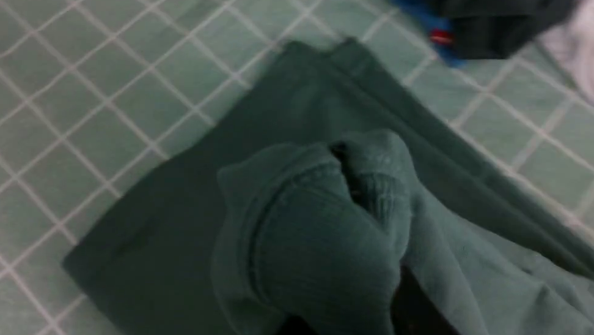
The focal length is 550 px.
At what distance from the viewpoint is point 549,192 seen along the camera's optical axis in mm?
375

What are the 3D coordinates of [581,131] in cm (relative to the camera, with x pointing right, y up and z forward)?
(21.0, 2.7, 39.6)

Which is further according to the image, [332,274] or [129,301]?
[129,301]

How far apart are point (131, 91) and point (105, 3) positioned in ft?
0.322

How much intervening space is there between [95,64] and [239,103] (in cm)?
12.5

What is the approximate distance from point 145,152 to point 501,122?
10.31 inches

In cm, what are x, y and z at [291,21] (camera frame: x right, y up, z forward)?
(-0.4, 11.9, 45.5)

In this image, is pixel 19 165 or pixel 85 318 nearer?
pixel 85 318

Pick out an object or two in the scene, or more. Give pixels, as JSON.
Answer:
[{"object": "ribbed cuff", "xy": [319, 251]}]

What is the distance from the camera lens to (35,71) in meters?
0.456

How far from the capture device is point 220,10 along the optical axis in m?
0.465

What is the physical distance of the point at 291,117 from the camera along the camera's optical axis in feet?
1.343

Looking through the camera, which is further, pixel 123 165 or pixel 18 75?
pixel 18 75

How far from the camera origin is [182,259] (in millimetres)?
371

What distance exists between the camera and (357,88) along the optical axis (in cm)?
41.2

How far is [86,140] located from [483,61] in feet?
1.004

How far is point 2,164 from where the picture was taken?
418mm

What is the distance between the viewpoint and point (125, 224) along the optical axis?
38.5 cm
